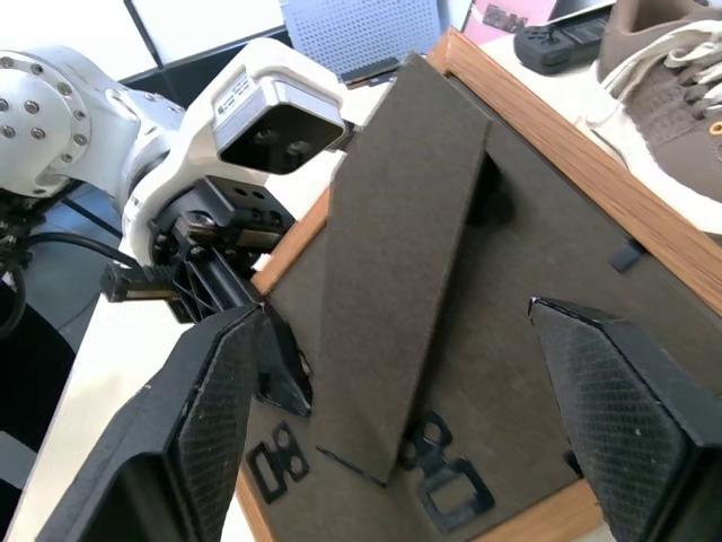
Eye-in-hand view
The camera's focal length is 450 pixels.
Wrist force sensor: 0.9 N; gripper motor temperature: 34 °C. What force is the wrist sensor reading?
The wrist force sensor reads 0.9 N.
nearer the camera? point (209, 439) or the spot at pixel (396, 305)
Point (209, 439).
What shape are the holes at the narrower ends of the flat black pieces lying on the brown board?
Round
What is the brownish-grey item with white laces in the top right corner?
Shoe
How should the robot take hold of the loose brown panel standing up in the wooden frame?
Gently, by its edges
